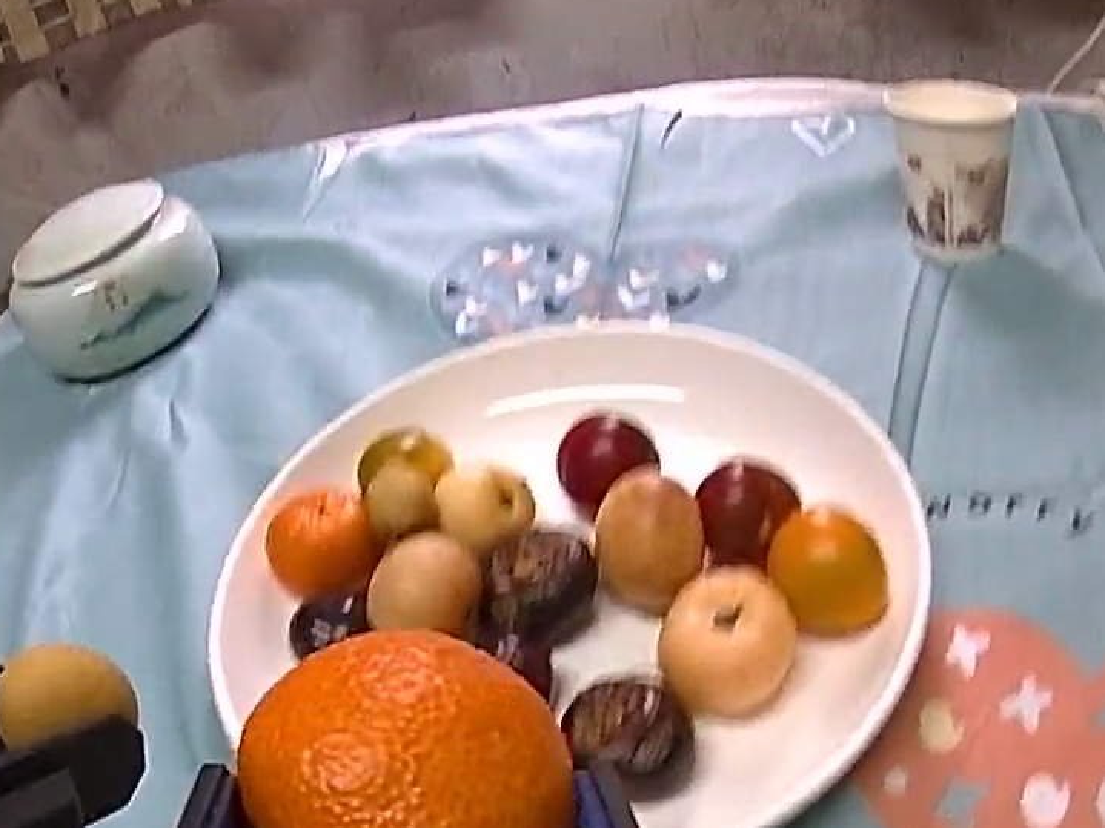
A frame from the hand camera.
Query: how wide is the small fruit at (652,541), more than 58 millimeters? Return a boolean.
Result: false
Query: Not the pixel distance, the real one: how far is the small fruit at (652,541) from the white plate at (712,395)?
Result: 103 millimeters
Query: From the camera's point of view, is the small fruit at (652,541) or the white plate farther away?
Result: the white plate
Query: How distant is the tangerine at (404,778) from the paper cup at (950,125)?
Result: 427 millimeters
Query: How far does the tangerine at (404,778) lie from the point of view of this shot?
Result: 103 millimeters
